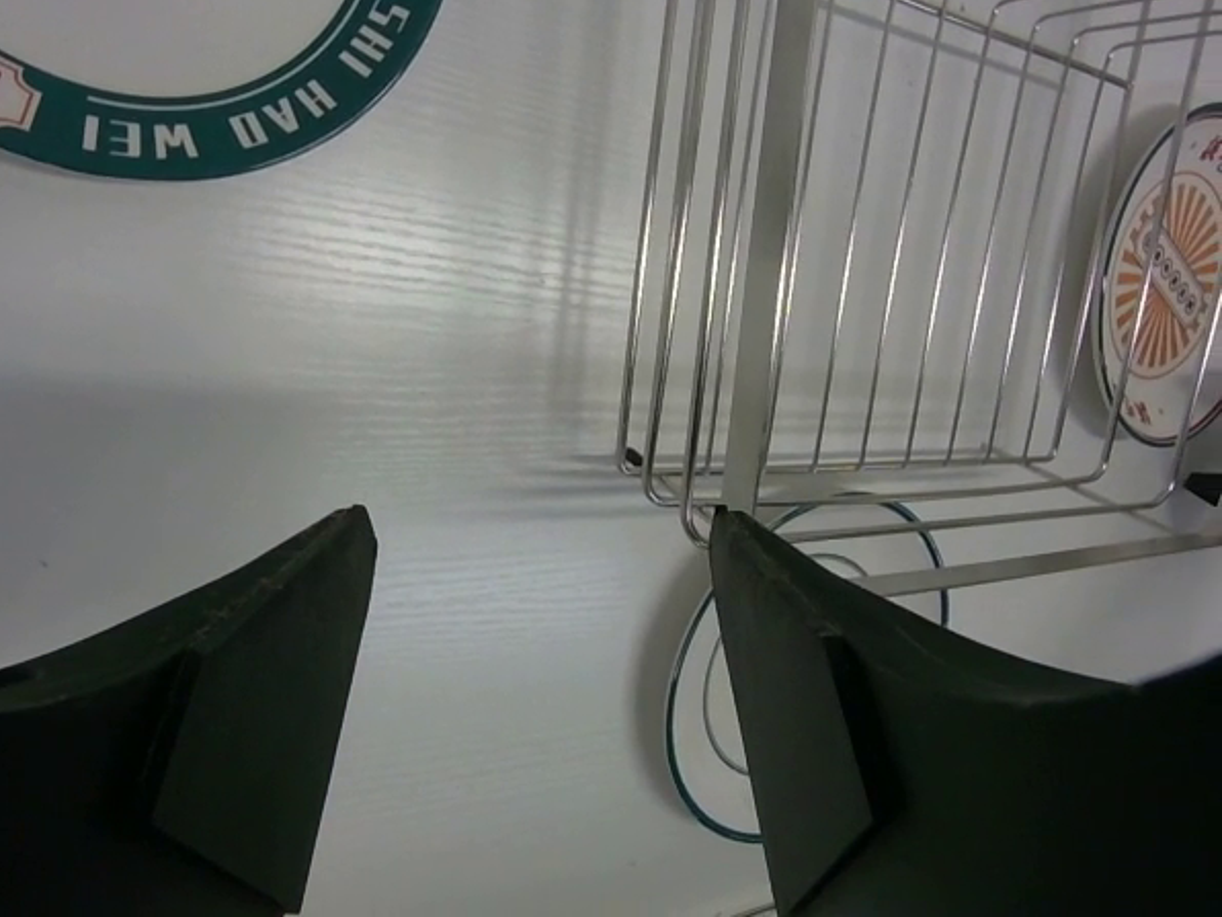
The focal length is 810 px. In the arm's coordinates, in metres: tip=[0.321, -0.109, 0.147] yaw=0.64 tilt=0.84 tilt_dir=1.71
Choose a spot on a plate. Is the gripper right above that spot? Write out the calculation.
Plate: at (704, 743)
Going straight down, the gripper lands at: (351, 423)
Error right in the image ~ 0.158 m
Error up in the image ~ -0.166 m
Image right, in the arm's axes = (cos(yaw), sin(yaw)) = (cos(0.64), sin(0.64)) = (0.802, 0.597)
Image up, in the arm's axes = (-sin(yaw), cos(yaw)) = (-0.597, 0.802)
Move = error right * image right + error up * image up = 0.158 * (0.802, 0.597) + (-0.166) * (-0.597, 0.802) = (0.226, -0.039) m
Goal = tip + move = (0.321, -0.109) + (0.226, -0.039) = (0.547, -0.148) m
Distance to move = sqrt(0.226**2 + (-0.039)**2) = 0.229 m
Lined up (within 0.02 m)? 0.229 >= 0.02, so no
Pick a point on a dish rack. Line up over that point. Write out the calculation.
Dish rack: at (901, 132)
Going straight down, the gripper lands at: (351, 423)
Error right in the image ~ 0.251 m
Error up in the image ~ 0.116 m
Image right, in the arm's axes = (cos(yaw), sin(yaw)) = (cos(0.64), sin(0.64)) = (0.802, 0.597)
Image up, in the arm's axes = (-sin(yaw), cos(yaw)) = (-0.597, 0.802)
Move = error right * image right + error up * image up = 0.251 * (0.802, 0.597) + 0.116 * (-0.597, 0.802) = (0.132, 0.243) m
Goal = tip + move = (0.321, -0.109) + (0.132, 0.243) = (0.453, 0.134) m
Distance to move = sqrt(0.132**2 + 0.243**2) = 0.277 m
Lined up before moving (within 0.02 m)? 0.277 >= 0.02, so no
